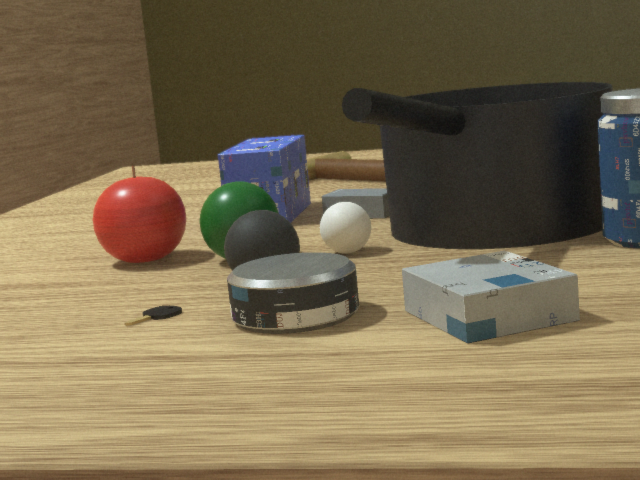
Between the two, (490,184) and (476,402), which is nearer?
(476,402)

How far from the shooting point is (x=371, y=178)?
1.278 m

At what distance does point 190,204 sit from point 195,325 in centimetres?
53.5

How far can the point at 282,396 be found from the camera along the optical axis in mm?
568

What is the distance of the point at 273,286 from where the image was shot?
67.5cm

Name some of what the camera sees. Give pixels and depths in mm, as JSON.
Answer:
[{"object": "can", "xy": [293, 292], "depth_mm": 674}, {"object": "pot", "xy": [489, 163], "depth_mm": 851}]

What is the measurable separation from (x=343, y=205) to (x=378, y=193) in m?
0.164

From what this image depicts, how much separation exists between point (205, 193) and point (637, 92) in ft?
2.068

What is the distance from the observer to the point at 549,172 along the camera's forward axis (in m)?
0.855

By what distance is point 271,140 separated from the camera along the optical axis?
112.6cm

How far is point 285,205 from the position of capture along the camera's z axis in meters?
1.044

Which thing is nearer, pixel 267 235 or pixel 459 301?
pixel 459 301

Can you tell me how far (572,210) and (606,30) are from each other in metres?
2.841

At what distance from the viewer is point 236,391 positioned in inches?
22.93

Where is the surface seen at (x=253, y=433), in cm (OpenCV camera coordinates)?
(-3.2, 9.3, 52.0)

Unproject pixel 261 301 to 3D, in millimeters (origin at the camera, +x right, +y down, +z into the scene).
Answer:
(-37, 38, 679)

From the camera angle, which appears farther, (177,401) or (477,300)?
(477,300)

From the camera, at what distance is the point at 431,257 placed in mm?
857
